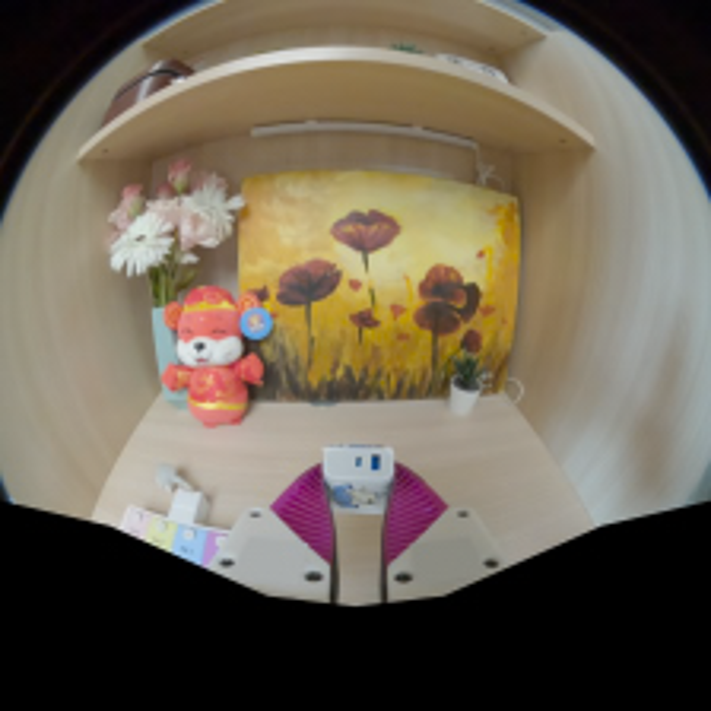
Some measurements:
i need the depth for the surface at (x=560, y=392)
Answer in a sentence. The surface at (x=560, y=392) has a depth from the camera of 35.8 centimetres.
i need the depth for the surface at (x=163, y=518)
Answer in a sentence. The surface at (x=163, y=518) has a depth from the camera of 21.8 centimetres.
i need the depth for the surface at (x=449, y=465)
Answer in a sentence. The surface at (x=449, y=465) has a depth from the camera of 37.2 centimetres.
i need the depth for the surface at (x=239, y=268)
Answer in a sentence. The surface at (x=239, y=268) has a depth from the camera of 41.5 centimetres.
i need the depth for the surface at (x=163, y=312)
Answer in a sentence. The surface at (x=163, y=312) has a depth from the camera of 36.7 centimetres.
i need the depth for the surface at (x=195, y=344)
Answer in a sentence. The surface at (x=195, y=344) has a depth from the camera of 35.7 centimetres.
